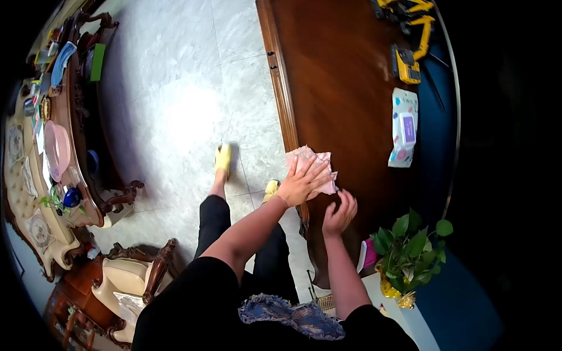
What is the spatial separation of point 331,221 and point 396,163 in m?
0.301

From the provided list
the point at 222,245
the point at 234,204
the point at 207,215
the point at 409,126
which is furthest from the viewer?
the point at 234,204

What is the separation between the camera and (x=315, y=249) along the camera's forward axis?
0.632m

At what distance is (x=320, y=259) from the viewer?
2.096ft

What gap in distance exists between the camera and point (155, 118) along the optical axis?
2.896ft

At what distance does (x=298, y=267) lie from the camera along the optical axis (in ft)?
4.460

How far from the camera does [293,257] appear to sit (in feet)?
4.387

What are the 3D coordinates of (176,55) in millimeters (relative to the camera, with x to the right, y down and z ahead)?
(-591, -693, 759)

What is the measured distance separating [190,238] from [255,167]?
0.752 m

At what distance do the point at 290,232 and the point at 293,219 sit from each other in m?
0.131

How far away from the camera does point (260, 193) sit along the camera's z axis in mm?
1120

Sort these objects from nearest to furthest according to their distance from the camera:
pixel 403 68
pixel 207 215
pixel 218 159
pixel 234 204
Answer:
pixel 403 68 < pixel 207 215 < pixel 218 159 < pixel 234 204

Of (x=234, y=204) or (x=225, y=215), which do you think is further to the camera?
(x=234, y=204)

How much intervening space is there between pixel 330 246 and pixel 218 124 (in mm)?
840

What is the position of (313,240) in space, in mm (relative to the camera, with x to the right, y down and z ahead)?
(131, 247, 626)

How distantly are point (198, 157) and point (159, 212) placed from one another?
0.559 meters

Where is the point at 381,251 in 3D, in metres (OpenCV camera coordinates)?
(0.308, 0.232, 0.435)

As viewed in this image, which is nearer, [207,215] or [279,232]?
[207,215]

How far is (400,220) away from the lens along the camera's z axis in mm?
436

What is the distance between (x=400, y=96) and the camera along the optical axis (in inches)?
17.37

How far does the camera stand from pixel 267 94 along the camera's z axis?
36.28 inches

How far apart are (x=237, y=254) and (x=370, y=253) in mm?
574
